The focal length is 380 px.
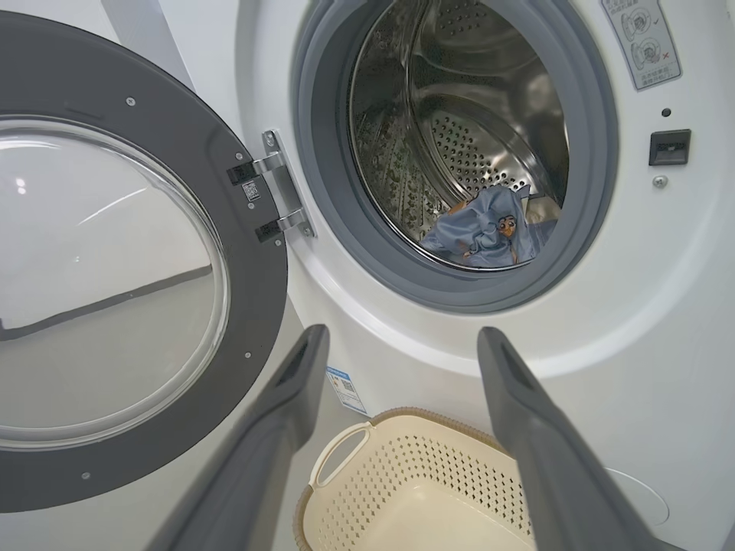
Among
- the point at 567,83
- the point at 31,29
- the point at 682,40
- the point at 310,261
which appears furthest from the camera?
the point at 310,261

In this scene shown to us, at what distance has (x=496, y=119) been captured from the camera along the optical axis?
1.871ft

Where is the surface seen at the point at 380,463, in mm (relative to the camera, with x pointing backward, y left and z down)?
(-511, -19, 257)

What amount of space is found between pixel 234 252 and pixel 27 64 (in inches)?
9.65

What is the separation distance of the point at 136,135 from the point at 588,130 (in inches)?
15.62

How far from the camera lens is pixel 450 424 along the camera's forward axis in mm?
458

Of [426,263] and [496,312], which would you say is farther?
[426,263]

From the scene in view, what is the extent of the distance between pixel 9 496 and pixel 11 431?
0.241 feet

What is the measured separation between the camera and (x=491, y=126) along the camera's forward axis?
1.907 feet

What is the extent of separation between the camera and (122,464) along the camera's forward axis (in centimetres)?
46.3

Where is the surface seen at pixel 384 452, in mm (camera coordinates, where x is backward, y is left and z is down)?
(-512, -25, 243)

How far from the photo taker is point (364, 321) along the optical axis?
503 millimetres

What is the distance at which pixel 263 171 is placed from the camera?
0.440 meters

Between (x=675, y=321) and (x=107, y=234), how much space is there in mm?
503

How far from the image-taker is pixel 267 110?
42.2cm

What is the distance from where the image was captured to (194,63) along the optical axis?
0.431 metres

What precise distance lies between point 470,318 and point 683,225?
0.214 m

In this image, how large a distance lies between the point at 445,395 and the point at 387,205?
31.6cm

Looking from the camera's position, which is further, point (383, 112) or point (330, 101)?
point (383, 112)

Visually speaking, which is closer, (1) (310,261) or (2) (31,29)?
(2) (31,29)

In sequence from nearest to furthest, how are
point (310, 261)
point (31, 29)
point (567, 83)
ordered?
point (567, 83) → point (31, 29) → point (310, 261)

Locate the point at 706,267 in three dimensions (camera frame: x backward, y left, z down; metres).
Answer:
(-0.221, -0.217, -0.005)

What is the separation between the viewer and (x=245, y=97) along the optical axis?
0.420m
